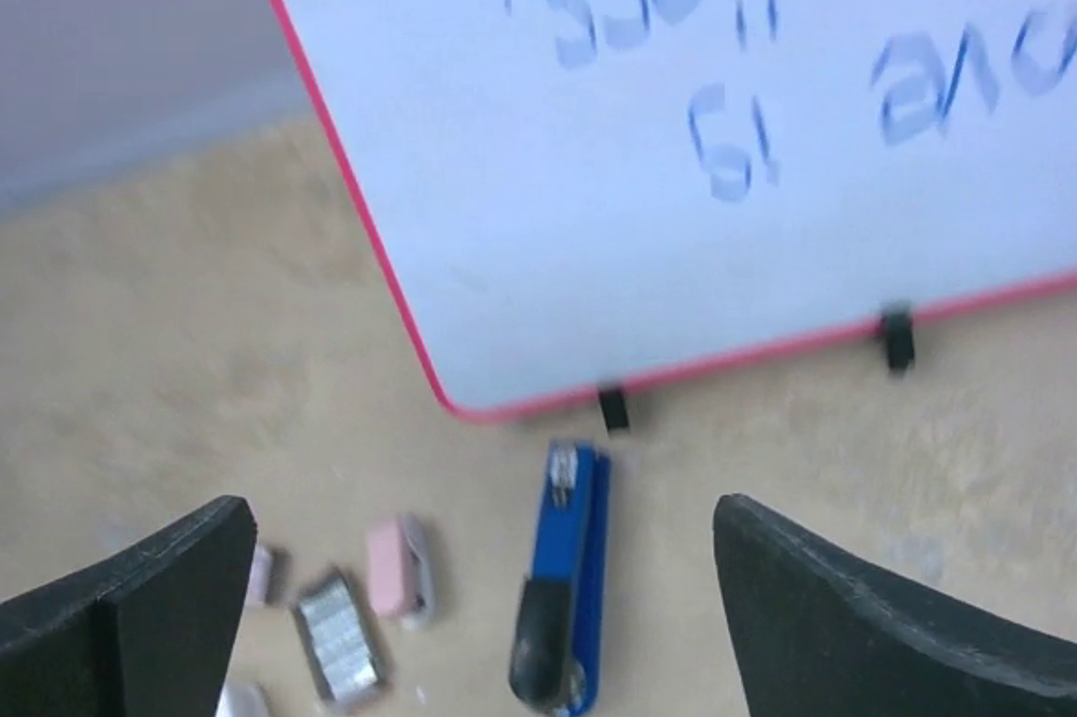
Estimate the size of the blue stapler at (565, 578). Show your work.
Actual size ≈ 14.4 cm
Endpoints: (549, 716), (582, 445)
Size in pixels = sqrt((582 - 549)^2 + (716 - 445)^2) = 273 px
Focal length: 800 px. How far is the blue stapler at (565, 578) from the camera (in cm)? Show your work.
Distance = focal length * actual size / size in pixels = 800 * 14.4 / 273 = 42.2 cm
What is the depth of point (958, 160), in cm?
36.7
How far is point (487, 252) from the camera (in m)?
0.421
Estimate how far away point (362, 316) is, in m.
0.573
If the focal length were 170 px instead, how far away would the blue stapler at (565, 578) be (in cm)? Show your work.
Distance = focal length * actual size / size in pixels = 170 * 14.4 / 273 = 9.0 cm
